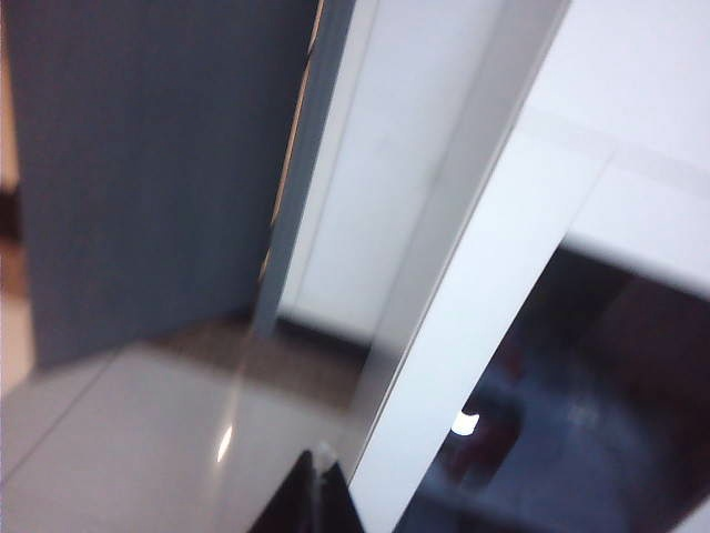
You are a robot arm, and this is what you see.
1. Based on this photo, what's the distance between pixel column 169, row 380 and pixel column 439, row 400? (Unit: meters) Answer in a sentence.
The segment joining pixel column 169, row 380 and pixel column 439, row 400 has a length of 0.898 m.
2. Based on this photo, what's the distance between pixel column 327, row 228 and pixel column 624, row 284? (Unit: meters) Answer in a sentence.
The segment joining pixel column 327, row 228 and pixel column 624, row 284 has a length of 0.886 m.
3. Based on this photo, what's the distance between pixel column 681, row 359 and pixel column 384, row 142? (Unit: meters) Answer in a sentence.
The segment joining pixel column 681, row 359 and pixel column 384, row 142 has a length of 0.783 m.
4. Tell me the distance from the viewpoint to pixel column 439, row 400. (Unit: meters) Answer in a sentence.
The distance between the lens and pixel column 439, row 400 is 0.503 m.
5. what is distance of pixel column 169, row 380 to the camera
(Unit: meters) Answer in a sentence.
The estimated depth of pixel column 169, row 380 from the camera is 1.206 m.
